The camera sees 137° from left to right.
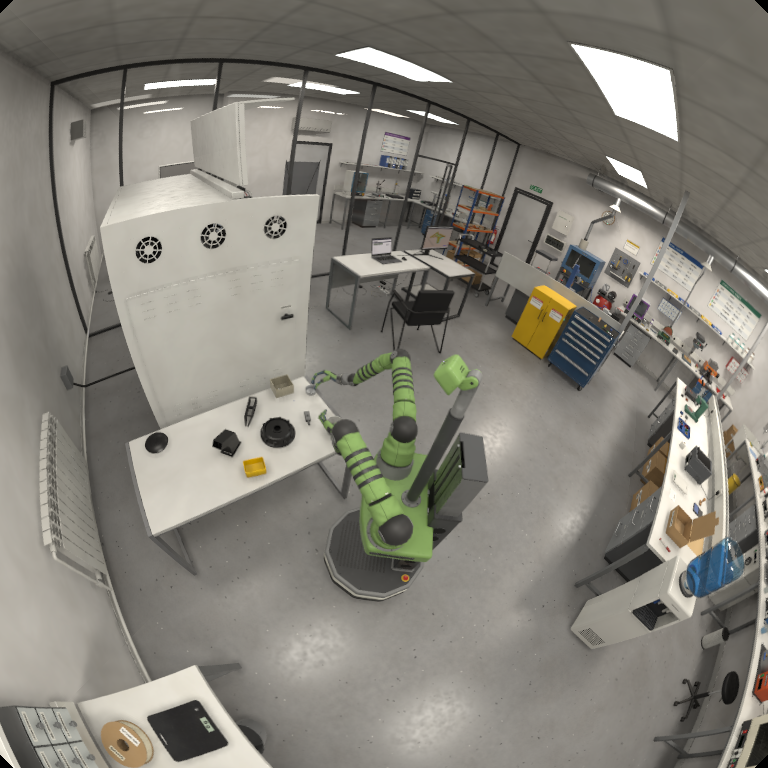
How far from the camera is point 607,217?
443.7cm

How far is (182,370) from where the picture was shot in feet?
5.052

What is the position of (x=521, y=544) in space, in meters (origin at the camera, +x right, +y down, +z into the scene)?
(1.111, 1.297, 2.217)

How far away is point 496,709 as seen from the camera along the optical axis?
121.7cm

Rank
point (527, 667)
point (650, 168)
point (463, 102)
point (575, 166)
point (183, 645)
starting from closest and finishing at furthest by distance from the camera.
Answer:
point (183, 645) → point (527, 667) → point (650, 168) → point (463, 102) → point (575, 166)

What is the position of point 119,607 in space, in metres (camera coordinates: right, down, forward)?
(-1.724, 1.457, 1.219)

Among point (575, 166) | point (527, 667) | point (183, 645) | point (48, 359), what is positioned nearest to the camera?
point (183, 645)

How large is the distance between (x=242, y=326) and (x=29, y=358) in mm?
1705

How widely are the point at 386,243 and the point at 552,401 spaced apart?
117.21 inches

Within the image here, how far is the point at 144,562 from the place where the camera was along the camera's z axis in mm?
1519

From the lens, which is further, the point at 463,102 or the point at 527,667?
the point at 463,102

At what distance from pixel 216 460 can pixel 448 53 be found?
3.376 metres

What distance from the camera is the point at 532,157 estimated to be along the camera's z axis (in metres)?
5.476

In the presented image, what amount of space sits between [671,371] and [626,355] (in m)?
1.229

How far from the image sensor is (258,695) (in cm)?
113.0

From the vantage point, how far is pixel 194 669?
69.1cm

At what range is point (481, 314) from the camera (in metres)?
5.066

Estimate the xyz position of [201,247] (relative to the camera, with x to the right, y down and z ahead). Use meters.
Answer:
(-0.837, -0.626, 1.221)

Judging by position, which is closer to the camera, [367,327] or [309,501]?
[309,501]

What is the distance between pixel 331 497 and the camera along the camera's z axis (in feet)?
7.481

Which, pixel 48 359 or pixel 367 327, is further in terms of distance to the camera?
pixel 367 327

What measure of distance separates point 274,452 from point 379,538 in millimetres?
820

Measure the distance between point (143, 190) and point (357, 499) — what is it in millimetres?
2661
